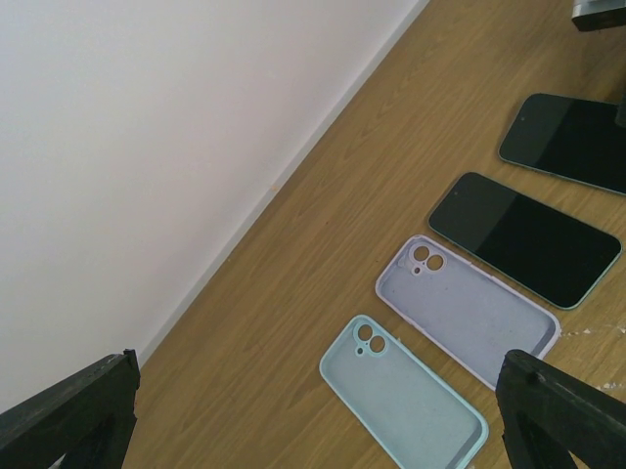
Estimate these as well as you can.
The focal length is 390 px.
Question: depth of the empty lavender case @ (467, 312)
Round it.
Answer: ~34 cm.

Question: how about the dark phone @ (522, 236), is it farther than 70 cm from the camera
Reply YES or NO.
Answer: NO.

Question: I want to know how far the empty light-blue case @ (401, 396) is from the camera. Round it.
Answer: ~34 cm.

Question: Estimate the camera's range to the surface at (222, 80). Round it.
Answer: ~44 cm.

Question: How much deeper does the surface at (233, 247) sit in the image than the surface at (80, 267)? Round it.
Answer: ~10 cm.

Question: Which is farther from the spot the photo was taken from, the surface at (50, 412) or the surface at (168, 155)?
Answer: The surface at (168, 155).

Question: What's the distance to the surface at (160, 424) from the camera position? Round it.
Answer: ~48 cm.

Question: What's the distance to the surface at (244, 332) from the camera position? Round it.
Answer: ~46 cm.

